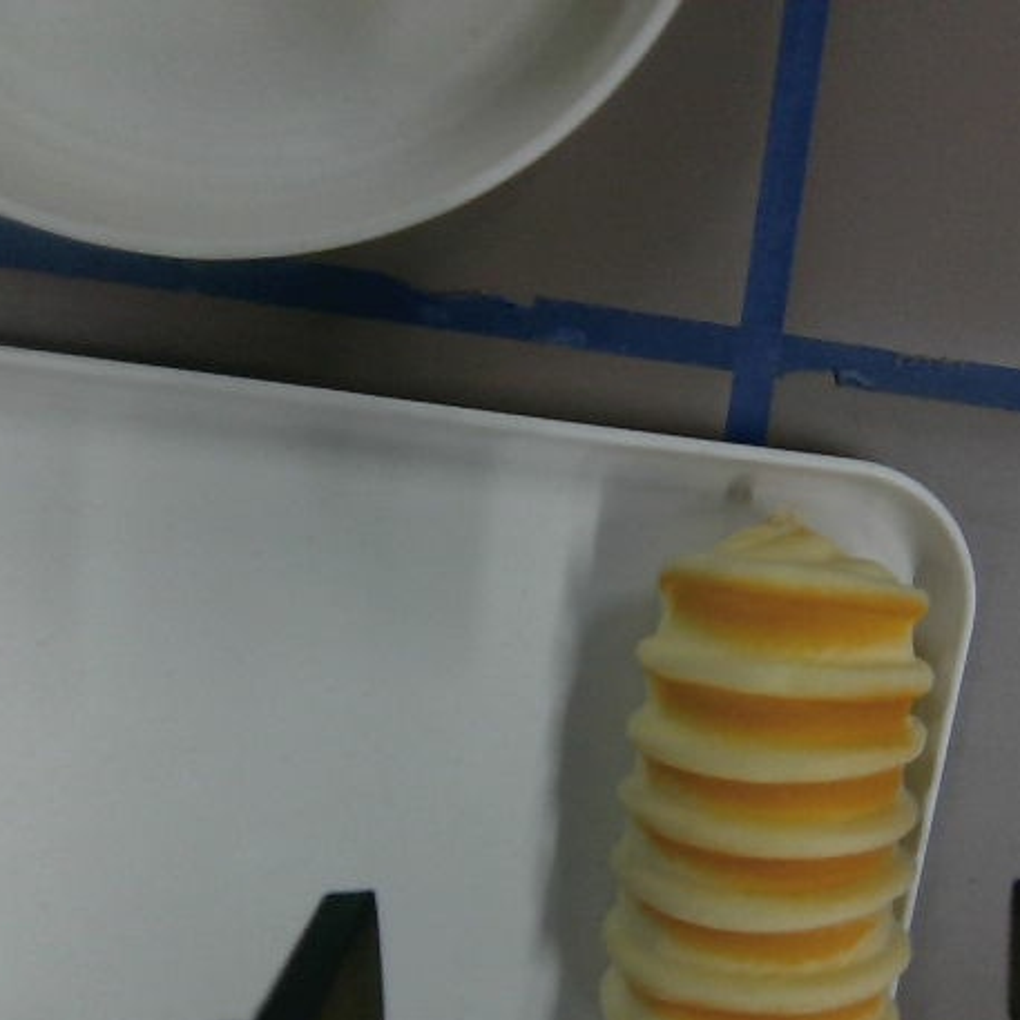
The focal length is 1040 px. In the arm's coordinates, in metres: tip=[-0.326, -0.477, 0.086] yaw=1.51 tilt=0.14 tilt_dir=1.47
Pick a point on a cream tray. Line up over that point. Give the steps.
Cream tray: at (231, 672)
Where the gripper would land: (628, 775)
Error right in the image: about -0.083 m
Error up in the image: about 0.022 m
Image right, in the arm's axes = (cos(yaw), sin(yaw)) = (cos(1.51), sin(1.51)) = (0.061, 0.998)
Image up, in the arm's axes = (-sin(yaw), cos(yaw)) = (-0.998, 0.061)
Move = error right * image right + error up * image up = -0.083 * (0.061, 0.998) + 0.022 * (-0.998, 0.061) = (-0.027, -0.081) m
Goal = tip + move = (-0.326, -0.477) + (-0.027, -0.081) = (-0.353, -0.558) m
Distance to move = sqrt((-0.027)^2 + (-0.081)^2) = 0.085 m
Lined up already (within 0.02 m)? 0.085 >= 0.02, so no
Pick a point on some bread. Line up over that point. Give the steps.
Bread: at (775, 829)
Where the gripper would land: (628, 775)
Error right in the image: about 0.026 m
Error up in the image: about -0.005 m
Image right, in the arm's axes = (cos(yaw), sin(yaw)) = (cos(1.51), sin(1.51)) = (0.061, 0.998)
Image up, in the arm's axes = (-sin(yaw), cos(yaw)) = (-0.998, 0.061)
Move = error right * image right + error up * image up = 0.026 * (0.061, 0.998) + (-0.005) * (-0.998, 0.061) = (0.007, 0.026) m
Goal = tip + move = (-0.326, -0.477) + (0.007, 0.026) = (-0.319, -0.451) m
Distance to move = sqrt(0.007^2 + 0.026^2) = 0.027 m
Lined up already (within 0.02 m)? 0.027 >= 0.02, so no
